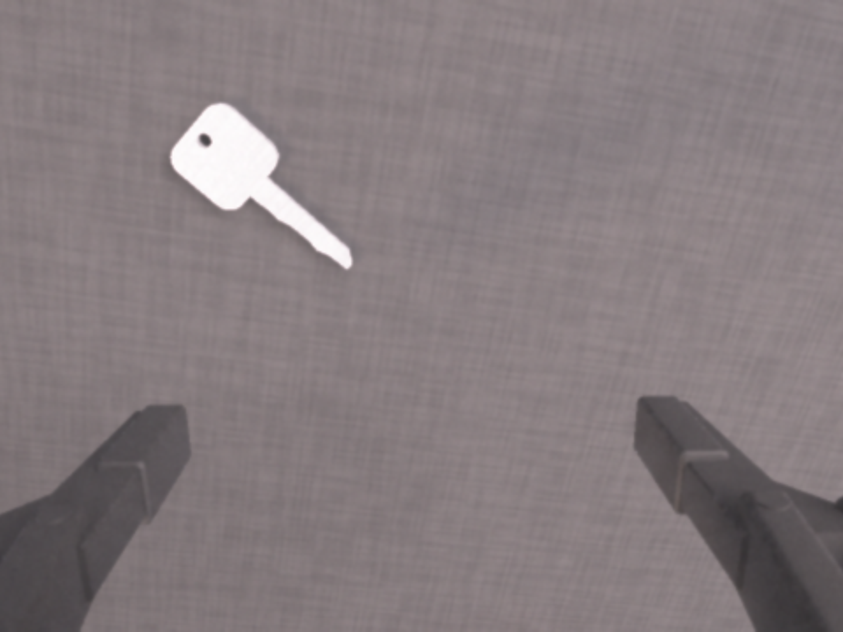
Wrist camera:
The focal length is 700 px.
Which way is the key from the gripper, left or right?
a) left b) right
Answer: a
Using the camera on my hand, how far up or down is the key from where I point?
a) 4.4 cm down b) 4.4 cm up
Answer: b
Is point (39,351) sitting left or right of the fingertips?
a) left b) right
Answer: a
